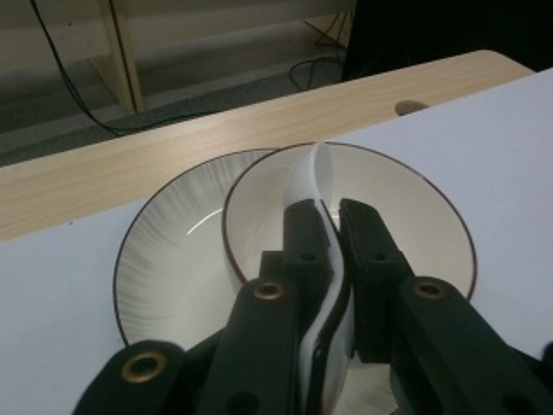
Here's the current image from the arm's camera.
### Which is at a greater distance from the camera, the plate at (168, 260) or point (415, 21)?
Point (415, 21).

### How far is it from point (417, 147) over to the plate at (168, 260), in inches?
9 in.

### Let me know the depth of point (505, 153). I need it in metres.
0.34 m.

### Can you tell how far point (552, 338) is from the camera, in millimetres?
218 mm.

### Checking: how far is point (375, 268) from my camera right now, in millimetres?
79 mm.

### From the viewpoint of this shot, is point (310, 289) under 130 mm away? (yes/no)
Yes.

